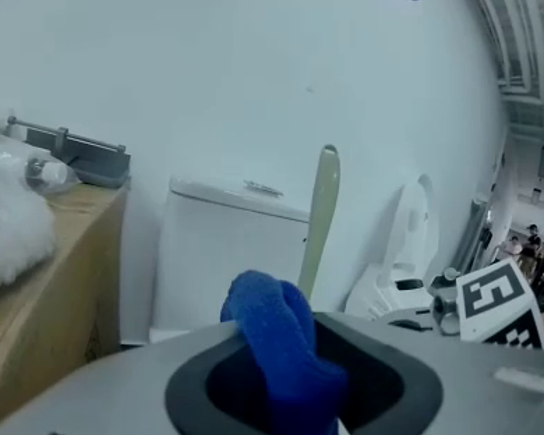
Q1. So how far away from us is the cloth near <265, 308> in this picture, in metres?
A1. That's 0.082 m.

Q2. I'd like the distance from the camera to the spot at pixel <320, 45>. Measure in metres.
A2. The camera is 0.556 m from the spot at pixel <320, 45>.

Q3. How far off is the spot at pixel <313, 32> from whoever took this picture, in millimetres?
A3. I'd estimate 532 mm.

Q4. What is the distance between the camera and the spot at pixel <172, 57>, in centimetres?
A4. 42.7 cm from the camera.

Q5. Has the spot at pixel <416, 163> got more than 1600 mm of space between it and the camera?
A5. no

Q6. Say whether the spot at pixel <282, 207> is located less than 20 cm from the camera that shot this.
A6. no

